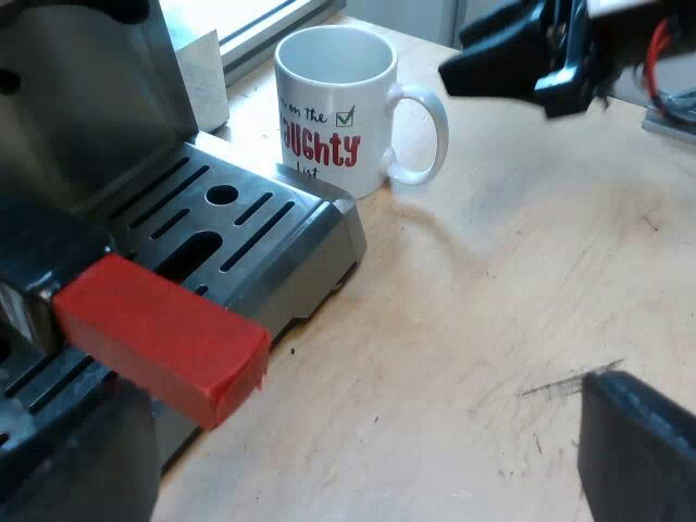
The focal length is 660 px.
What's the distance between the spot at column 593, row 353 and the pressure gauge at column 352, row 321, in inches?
no pressure gauge visible

